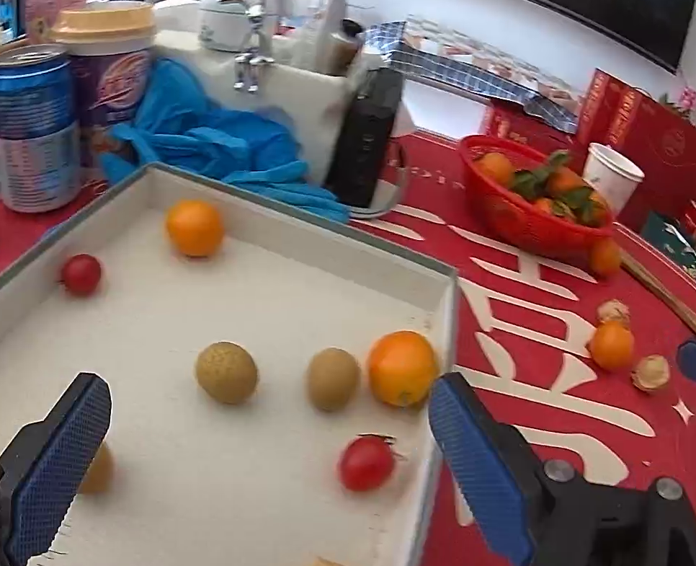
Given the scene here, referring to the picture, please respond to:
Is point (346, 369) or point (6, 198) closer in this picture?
point (346, 369)

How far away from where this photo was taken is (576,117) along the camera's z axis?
1454mm

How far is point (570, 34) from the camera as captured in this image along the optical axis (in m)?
1.515

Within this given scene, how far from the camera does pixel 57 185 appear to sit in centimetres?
24.5

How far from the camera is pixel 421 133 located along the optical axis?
541mm

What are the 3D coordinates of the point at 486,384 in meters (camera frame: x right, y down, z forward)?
(0.081, 0.058, 0.243)

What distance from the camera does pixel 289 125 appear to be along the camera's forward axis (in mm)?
310

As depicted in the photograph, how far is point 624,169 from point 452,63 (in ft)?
3.930

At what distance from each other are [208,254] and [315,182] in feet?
0.396

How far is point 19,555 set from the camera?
1.90 inches

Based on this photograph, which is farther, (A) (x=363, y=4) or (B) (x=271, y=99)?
(A) (x=363, y=4)

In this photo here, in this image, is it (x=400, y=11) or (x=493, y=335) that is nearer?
(x=493, y=335)

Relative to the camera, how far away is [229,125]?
0.306 meters

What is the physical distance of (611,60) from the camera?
152.1 cm

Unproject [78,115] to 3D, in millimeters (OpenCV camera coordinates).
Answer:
(-189, -121, 257)

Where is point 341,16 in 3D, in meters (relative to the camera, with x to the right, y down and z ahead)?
(0.003, -0.191, 0.279)

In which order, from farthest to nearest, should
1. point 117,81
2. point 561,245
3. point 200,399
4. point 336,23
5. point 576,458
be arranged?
1. point 561,245
2. point 336,23
3. point 117,81
4. point 576,458
5. point 200,399

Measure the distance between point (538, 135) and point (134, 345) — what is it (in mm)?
1454

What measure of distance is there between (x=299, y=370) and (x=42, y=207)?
208mm

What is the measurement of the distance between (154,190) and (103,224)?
0.049 meters

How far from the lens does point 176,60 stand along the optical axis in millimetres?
289

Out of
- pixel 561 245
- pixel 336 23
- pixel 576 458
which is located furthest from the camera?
pixel 561 245

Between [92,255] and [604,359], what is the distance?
1.111ft
